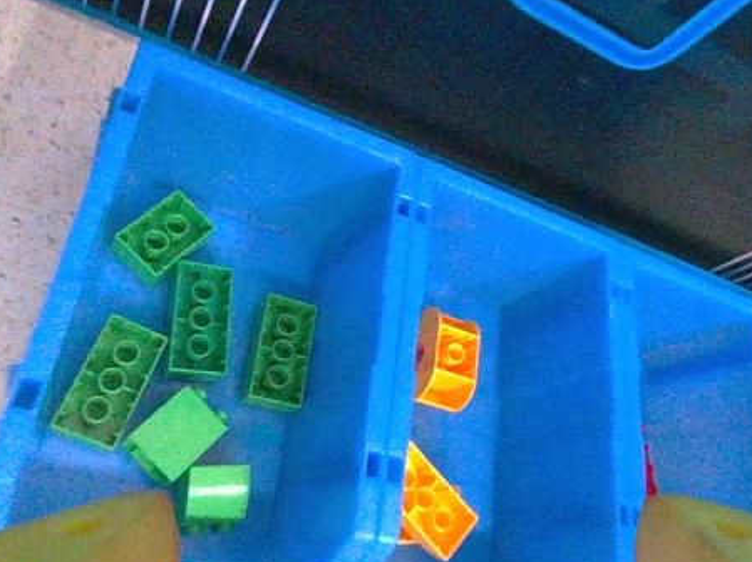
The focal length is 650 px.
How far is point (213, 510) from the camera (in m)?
0.331
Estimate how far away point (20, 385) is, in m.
0.236
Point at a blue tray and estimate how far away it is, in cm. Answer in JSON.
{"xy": [613, 342], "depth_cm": 39.3}
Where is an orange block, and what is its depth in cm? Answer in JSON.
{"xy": [449, 342], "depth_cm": 42.9}
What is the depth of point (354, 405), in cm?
31.7
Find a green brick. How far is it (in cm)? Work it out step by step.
Pixel: (106, 390)
Opposite edges: (81, 438), (138, 325)
Span in the image = √((138 - 81)² + (438 - 325)²) = 127 px
Real span ≈ 6.4 cm
Depth = focal length · real span / span in the image = 650 · 6.4 / 127 = 32.8 cm
